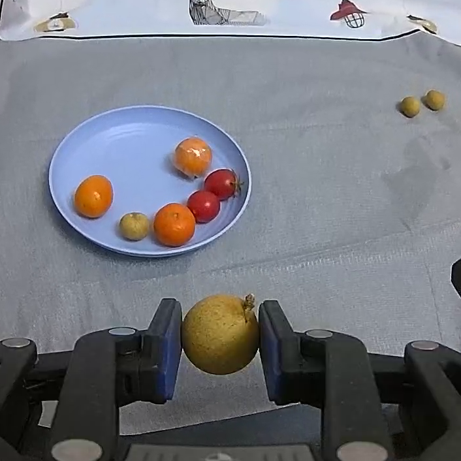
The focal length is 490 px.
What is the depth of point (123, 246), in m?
0.41
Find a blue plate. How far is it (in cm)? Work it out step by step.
Position in the image: (100, 143)
Edges: (47, 182), (251, 182)
Apparent size = 251 - 47 = 204 px
Actual size ≈ 19.0 cm
Depth = focal length * actual size / apparent size = 490 * 19.0 / 204 = 45.6 cm
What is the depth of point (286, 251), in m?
0.43
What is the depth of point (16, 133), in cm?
49.2
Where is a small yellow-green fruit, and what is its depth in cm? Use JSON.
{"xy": [220, 334], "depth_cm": 12.6}
